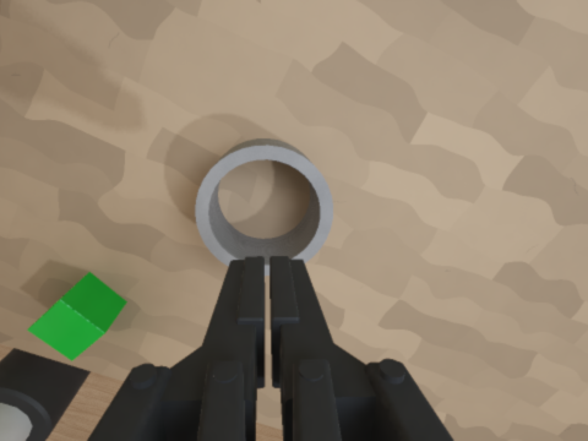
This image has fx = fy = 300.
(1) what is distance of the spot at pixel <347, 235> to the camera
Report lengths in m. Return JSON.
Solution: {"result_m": 0.270}
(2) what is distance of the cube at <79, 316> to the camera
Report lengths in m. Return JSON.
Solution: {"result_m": 0.223}
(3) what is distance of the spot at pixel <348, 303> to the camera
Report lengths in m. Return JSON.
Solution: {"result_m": 0.295}
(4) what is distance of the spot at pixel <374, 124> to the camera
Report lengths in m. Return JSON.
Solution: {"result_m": 0.239}
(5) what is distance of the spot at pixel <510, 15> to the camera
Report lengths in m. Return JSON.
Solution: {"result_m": 0.223}
